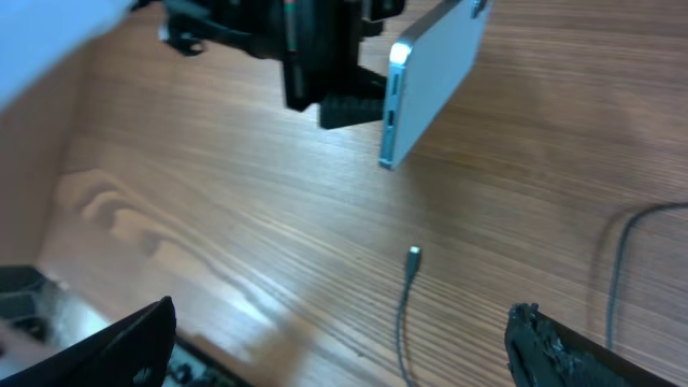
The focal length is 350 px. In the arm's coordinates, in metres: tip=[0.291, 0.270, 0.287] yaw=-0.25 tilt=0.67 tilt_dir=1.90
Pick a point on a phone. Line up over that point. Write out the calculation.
Phone: at (433, 53)
Spot straight below the gripper: (454, 256)
Offset right in the image ≈ 0.017 m, ignoring height (the point only appears left of the landing spot because of the viewpoint)
Offset up in the image ≈ 0.110 m
Image right, in the arm's axes = (cos(yaw), sin(yaw)) = (cos(-0.25), sin(-0.25)) = (0.969, -0.247)
Image up, in the arm's axes = (-sin(yaw), cos(yaw)) = (0.247, 0.969)
Move = offset right × image right + offset up × image up = 0.017 × (0.969, -0.247) + 0.110 × (0.247, 0.969) = (0.044, 0.102) m
Goal = tip + move = (0.291, 0.270) + (0.044, 0.102) = (0.335, 0.372) m
Distance to move = √(0.044² + 0.102²) = 0.111 m
Lined up to begin with (within 0.02 m)? 0.111 ≥ 0.02, so no
